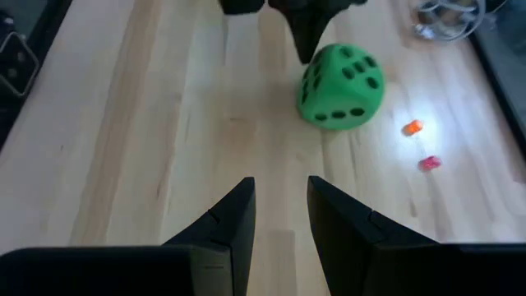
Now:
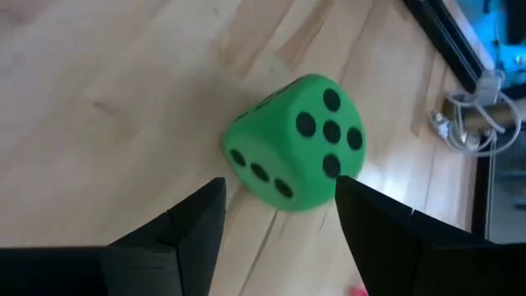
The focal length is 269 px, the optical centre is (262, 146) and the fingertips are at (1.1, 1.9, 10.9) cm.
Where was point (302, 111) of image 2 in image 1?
[342, 68]
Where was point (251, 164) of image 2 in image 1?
[331, 113]
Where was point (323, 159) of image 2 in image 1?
[366, 82]
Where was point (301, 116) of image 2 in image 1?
[343, 70]
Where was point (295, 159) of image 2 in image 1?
[354, 93]
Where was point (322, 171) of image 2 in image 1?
[371, 88]
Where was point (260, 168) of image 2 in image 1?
[337, 112]
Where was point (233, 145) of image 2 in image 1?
[316, 112]
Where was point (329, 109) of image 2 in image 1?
[350, 57]
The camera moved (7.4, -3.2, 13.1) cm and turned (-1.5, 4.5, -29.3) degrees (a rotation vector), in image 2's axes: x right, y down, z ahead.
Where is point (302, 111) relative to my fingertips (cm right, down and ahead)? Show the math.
Match in image 1: (342, 68)
Lens distortion: small
Corrected for the turn = (342, 68) rotated by (1.5, -4.5, 29.3) degrees = (350, 106)
Parallax in x = 350 - 302 = 48 px
Pixels from centre = 350 - 262 = 88 px
Depth = (focal length * move right - pixels from centre * move ahead) / parallax = (269 * 7.4 - 88 * 13.1) / 48 = (1990.6 - 1152.8) / 48 = 837.8 / 48 = 17.5 cm
Right of the camera = (x - centre x) * depth / focal length = (302 - 262) * 17.5 / 269 = 2.6 cm
Down from the camera = (y - centre y) * depth / focal length = (111 - 146) * 17.5 / 269 = -2.3 cm
From the fingertips = (right, down, depth) - fingertips = (2.6, -2.3, 17.5) - (1.1, 1.9, 10.9) = (1.5, -4.2, 6.6) cm
Between the fingers? no
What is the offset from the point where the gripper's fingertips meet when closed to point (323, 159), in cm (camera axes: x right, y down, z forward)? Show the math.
Match in image 1: (366, 82)
Lens distortion: small
Corrected for the turn = (366, 82) rotated by (1.5, -4.5, 29.3) degrees = (363, 129)
Parallax in x = 363 - 323 = 40 px
Pixels from centre = 363 - 262 = 101 px
Depth = (focal length * move right - pixels from centre * move ahead) / parallax = (269 * 7.4 - 101 * 13.1) / 40 = (1990.6 - 1323.1) / 40 = 667.5 / 40 = 16.7 cm
Right of the camera = (x - centre x) * depth / focal length = (323 - 262) * 16.7 / 269 = 3.8 cm
Down from the camera = (y - centre y) * depth / focal length = (159 - 146) * 16.7 / 269 = 0.8 cm
From the fingertips = (right, down, depth) - fingertips = (3.8, 0.8, 16.7) - (1.1, 1.9, 10.9) = (2.7, -1.1, 5.8) cm
Between the fingers? no
